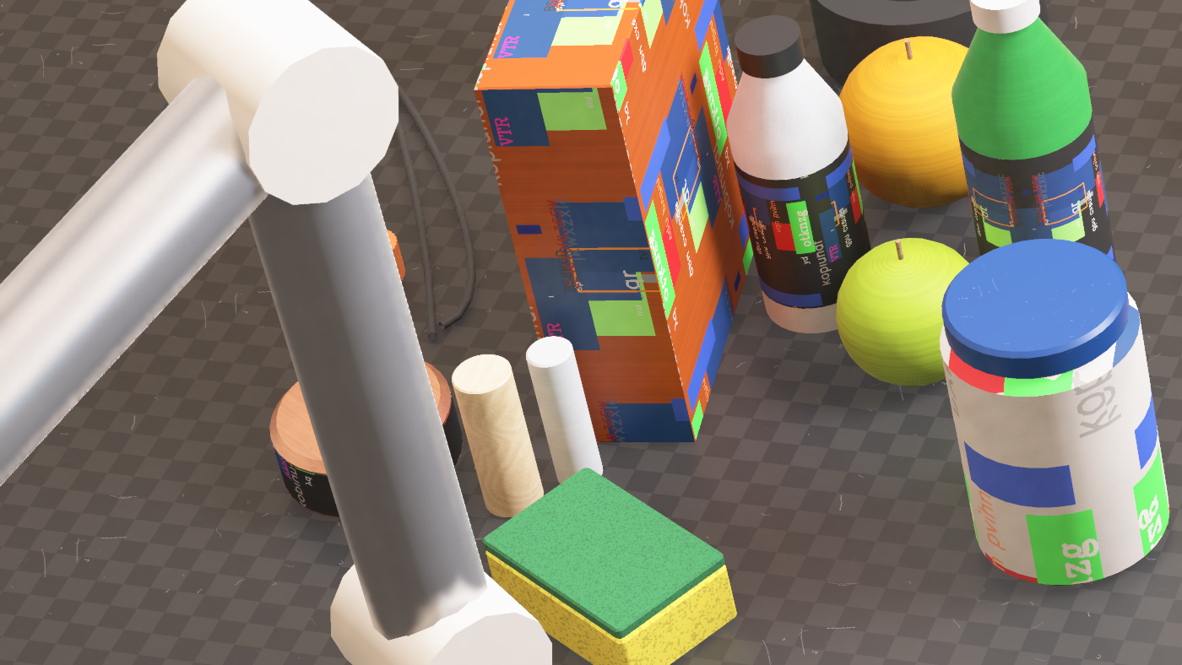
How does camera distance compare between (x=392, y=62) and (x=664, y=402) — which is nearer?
(x=664, y=402)

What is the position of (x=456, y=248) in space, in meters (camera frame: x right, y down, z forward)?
(-0.065, -0.041, 2.405)

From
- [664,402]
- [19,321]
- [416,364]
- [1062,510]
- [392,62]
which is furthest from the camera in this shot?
[392,62]

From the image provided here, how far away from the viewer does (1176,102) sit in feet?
7.83

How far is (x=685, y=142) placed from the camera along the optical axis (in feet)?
7.36

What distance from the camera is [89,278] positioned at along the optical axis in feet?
5.71

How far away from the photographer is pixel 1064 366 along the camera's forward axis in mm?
2057

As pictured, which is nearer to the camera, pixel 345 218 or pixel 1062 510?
pixel 345 218

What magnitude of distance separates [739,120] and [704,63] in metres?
0.04

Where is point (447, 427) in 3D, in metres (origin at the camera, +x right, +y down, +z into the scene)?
(-0.065, 0.043, 2.259)

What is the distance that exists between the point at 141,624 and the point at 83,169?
1.178 ft

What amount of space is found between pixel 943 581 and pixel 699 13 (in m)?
0.30

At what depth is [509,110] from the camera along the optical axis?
7.061 ft

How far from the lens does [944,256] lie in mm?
2233

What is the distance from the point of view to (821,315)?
229.5 centimetres

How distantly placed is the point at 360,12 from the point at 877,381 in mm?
441

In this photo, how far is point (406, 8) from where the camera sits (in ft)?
8.44
